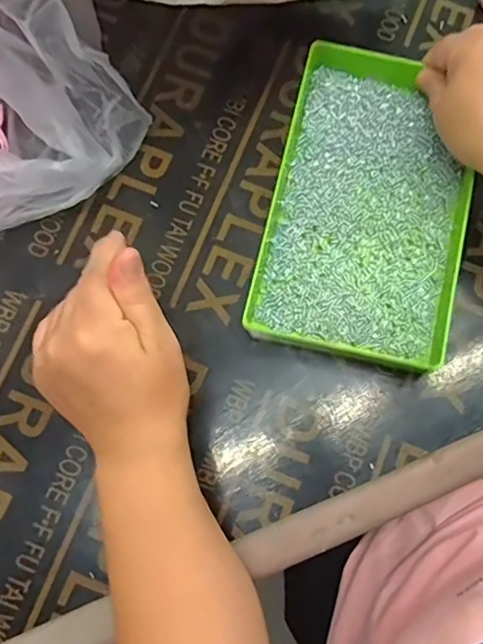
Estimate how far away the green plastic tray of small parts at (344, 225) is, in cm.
40.5
